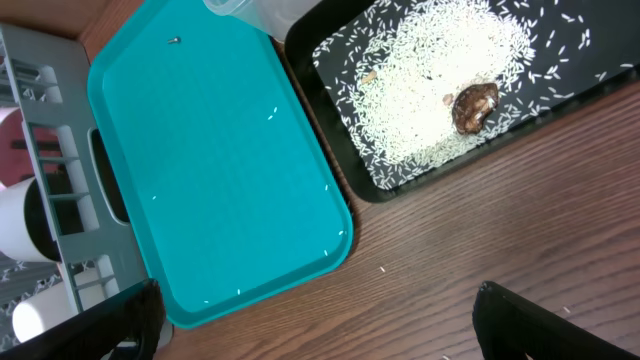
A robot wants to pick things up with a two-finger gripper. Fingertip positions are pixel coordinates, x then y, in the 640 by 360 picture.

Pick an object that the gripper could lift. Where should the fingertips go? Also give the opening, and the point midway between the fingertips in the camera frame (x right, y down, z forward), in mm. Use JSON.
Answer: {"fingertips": [[446, 95], [503, 122]], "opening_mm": 51, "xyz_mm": [131, -59, 271]}

